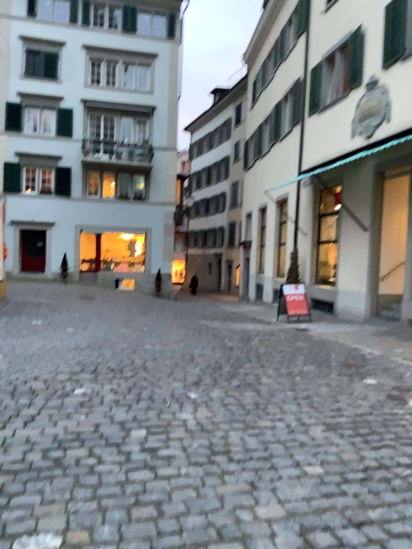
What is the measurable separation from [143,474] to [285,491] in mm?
857

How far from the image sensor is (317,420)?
4.04 m

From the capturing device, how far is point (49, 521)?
7.32 ft

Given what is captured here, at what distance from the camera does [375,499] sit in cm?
263

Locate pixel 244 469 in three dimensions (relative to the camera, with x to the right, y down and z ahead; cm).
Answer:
(25, 130, 293)

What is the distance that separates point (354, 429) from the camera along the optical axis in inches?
151

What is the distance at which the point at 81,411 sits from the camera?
385cm

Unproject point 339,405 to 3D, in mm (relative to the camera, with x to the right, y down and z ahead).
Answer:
(1335, 1365, 4527)

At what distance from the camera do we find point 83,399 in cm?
420

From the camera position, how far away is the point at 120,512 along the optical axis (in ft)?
7.70

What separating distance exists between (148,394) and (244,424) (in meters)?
1.12

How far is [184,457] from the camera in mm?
3076

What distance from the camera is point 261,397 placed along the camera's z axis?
4.72 meters

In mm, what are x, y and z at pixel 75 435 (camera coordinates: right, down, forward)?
(-954, 1226, 3334)
